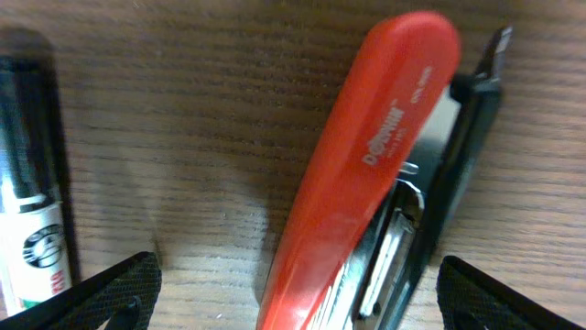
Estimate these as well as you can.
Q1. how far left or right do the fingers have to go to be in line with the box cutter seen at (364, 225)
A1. Probably 18 mm to the right.

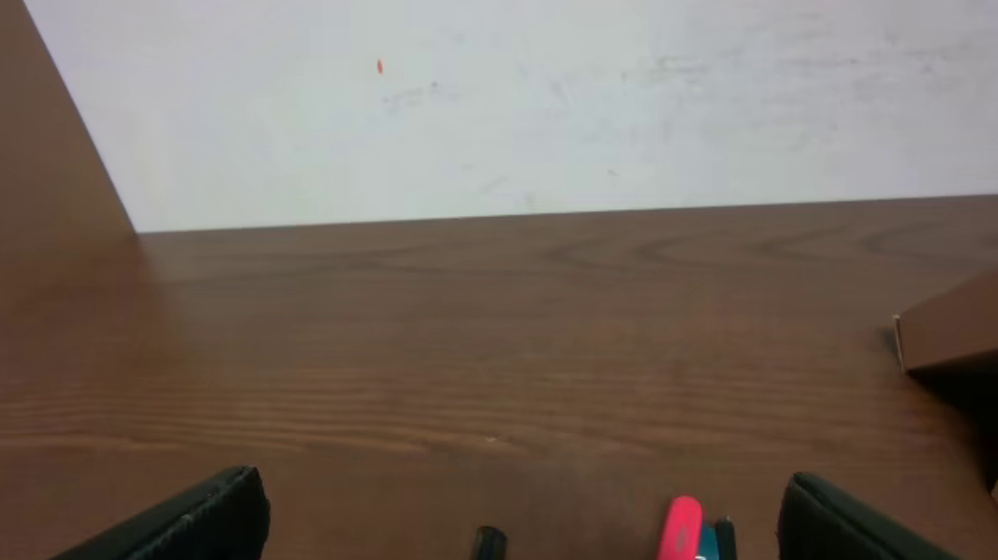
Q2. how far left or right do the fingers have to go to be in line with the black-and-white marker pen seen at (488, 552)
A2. Probably 13 mm to the left.

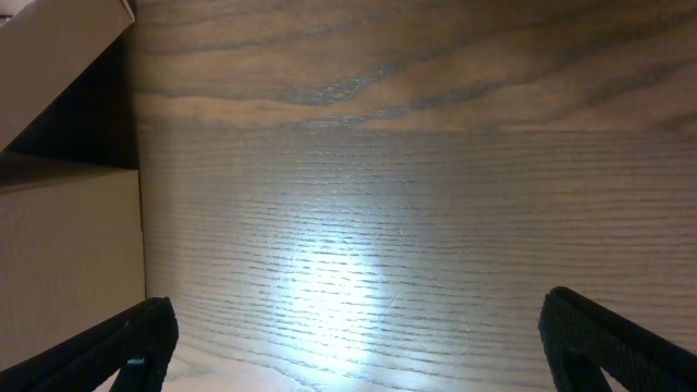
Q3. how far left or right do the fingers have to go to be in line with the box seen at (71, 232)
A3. Probably 160 mm to the left.

